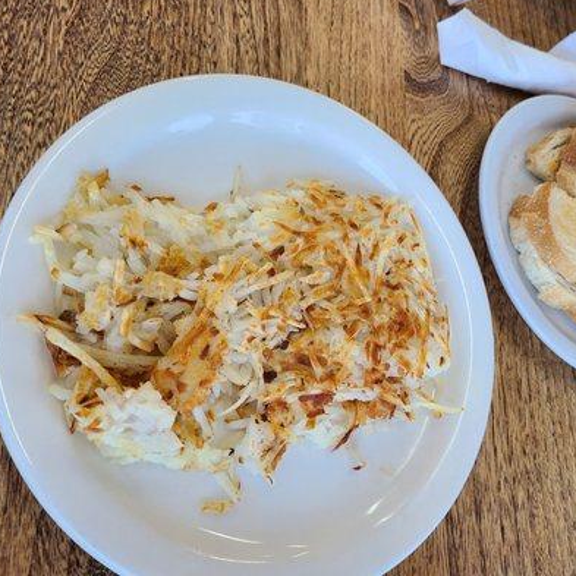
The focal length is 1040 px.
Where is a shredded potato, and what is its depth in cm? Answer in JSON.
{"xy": [239, 324], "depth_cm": 45.7}
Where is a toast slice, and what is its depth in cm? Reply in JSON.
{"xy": [570, 293], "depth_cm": 58.2}
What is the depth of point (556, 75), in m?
0.63
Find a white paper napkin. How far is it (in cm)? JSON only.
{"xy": [537, 65], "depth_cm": 61.7}
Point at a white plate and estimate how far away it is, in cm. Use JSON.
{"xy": [521, 289], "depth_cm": 57.0}
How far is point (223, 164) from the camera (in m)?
0.51
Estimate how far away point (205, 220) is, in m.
0.48
